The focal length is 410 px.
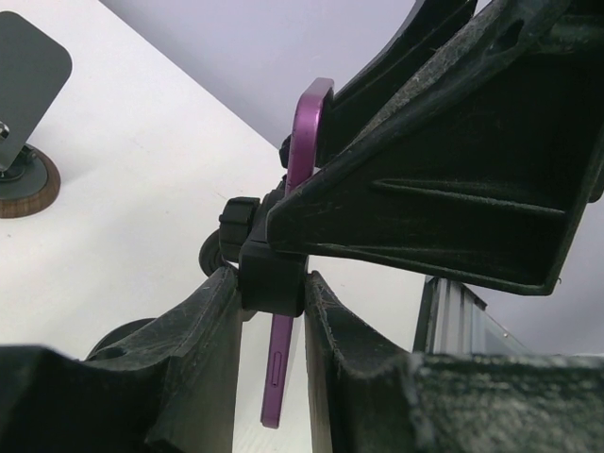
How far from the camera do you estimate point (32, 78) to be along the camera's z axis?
0.919ft

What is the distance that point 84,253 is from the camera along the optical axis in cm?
33.6

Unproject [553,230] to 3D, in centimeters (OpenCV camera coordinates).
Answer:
(6.4, 0.1, 10.7)

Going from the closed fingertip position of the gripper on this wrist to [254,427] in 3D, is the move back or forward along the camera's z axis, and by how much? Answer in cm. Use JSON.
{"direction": "forward", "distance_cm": 17.4}

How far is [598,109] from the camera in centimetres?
9.3

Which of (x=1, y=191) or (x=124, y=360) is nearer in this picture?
(x=124, y=360)

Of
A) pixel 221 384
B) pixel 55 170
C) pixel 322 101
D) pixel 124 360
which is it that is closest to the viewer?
pixel 124 360

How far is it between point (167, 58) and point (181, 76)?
3.53 inches

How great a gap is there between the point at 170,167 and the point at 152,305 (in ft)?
0.614

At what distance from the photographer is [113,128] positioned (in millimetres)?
457

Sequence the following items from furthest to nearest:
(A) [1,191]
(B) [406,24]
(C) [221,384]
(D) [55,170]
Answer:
(D) [55,170], (A) [1,191], (B) [406,24], (C) [221,384]

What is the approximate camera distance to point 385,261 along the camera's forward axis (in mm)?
122

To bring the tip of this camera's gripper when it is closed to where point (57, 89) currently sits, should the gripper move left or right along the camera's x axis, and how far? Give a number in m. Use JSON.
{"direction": "left", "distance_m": 0.163}

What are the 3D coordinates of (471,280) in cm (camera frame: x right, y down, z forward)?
(4.7, 1.5, 11.6)

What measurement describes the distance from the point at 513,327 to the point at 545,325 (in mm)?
47

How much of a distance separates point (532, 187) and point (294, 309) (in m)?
0.080

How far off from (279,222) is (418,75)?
2.21 inches

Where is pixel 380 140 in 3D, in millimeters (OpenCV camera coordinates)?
(21, -23, 110)

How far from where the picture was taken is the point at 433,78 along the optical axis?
106 millimetres

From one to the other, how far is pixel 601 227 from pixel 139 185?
609 mm

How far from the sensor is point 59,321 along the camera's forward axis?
0.289 meters

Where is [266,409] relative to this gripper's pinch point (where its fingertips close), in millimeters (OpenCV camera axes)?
(-4, 59, 22)

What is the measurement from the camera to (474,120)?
10.5 cm

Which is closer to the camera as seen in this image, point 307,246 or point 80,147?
point 307,246

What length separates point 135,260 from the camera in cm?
36.1

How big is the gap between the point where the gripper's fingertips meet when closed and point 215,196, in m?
0.351
